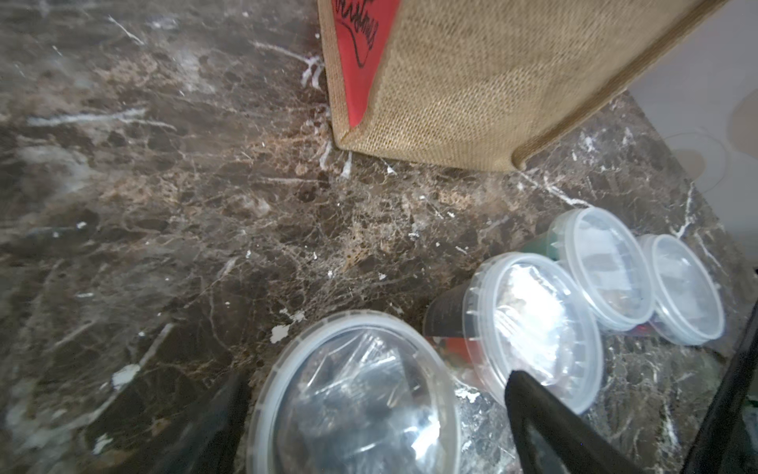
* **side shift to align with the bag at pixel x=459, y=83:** 4.7 cm to the right
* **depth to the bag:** 14.9 cm
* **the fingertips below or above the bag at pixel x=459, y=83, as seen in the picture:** below
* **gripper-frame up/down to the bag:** 9.3 cm up
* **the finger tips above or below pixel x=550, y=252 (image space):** below
